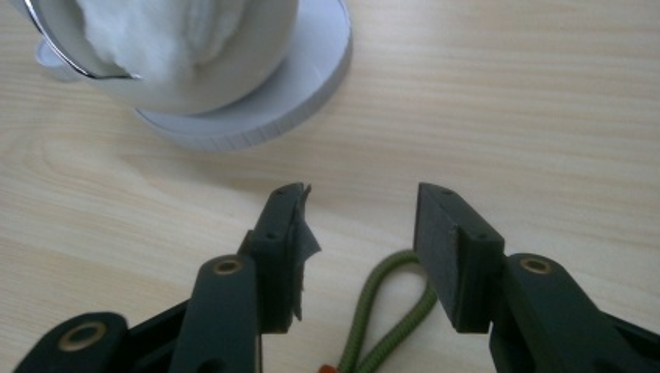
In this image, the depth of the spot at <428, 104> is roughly 20.8 centimetres.
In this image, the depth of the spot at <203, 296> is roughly 6.0 centimetres.
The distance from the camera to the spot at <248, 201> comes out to 19.8 centimetres.
